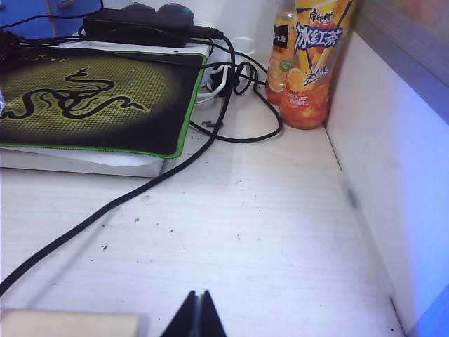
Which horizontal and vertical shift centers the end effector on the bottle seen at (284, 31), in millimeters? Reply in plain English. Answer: To face the bottle seen at (284, 31) head-on, the hand should translate 74 mm to the right and 13 mm up.
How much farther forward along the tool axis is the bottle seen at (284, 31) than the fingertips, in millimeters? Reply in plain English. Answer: In the gripper's forward direction, the gap from the tips to the bottle seen at (284, 31) measures 392 mm.
